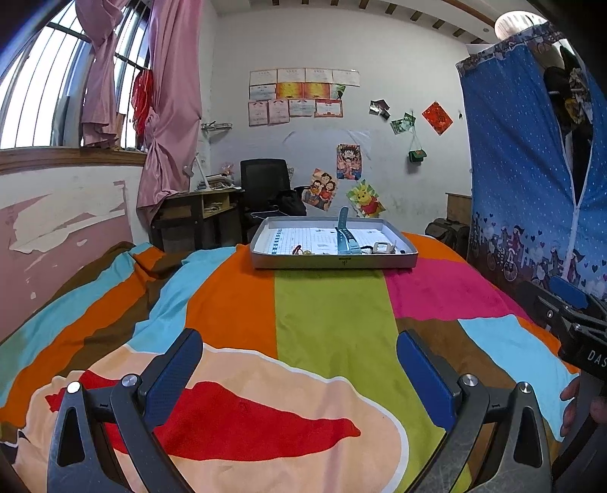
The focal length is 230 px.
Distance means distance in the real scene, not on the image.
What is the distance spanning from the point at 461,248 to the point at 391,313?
124.1cm

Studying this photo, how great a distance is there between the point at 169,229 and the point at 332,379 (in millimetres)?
1274

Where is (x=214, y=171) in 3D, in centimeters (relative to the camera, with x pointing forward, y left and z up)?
(213.1, 86.7, 94.1)

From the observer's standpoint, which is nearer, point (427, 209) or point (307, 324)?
point (307, 324)

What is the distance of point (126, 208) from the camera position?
944mm

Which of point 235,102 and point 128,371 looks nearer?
point 128,371

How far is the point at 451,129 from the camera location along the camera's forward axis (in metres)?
1.926

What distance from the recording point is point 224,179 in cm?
181.9

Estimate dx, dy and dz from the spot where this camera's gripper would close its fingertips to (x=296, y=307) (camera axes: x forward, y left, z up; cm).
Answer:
(27.6, 0.6, -4.2)

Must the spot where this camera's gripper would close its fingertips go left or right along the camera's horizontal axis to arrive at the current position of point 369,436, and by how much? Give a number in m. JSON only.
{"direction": "right", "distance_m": 0.076}

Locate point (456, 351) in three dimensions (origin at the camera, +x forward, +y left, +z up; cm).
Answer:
(29.9, -25.6, -14.3)

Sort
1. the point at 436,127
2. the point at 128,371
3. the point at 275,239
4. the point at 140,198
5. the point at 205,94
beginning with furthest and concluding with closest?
the point at 436,127 > the point at 205,94 > the point at 140,198 > the point at 275,239 > the point at 128,371

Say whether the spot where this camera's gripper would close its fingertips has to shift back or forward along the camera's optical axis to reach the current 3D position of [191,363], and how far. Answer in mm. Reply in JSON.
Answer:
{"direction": "back", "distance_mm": 38}

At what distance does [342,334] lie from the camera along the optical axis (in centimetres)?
37.2

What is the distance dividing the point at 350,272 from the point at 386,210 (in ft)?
6.752

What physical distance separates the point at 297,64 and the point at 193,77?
115.1cm

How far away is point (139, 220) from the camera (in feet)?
3.507

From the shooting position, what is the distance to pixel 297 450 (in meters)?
0.178

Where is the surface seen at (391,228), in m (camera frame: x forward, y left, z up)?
(0.589, -0.247, 0.097)

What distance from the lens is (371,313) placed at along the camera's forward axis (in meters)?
0.395

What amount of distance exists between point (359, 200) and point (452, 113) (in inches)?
65.63

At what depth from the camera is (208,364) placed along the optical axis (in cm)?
28.1

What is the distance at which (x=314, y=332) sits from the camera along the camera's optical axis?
0.373 meters

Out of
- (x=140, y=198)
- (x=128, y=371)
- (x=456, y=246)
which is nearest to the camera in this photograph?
(x=128, y=371)

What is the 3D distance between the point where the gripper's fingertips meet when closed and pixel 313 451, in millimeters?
161

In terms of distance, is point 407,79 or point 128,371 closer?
point 128,371

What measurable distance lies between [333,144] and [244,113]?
3.123ft
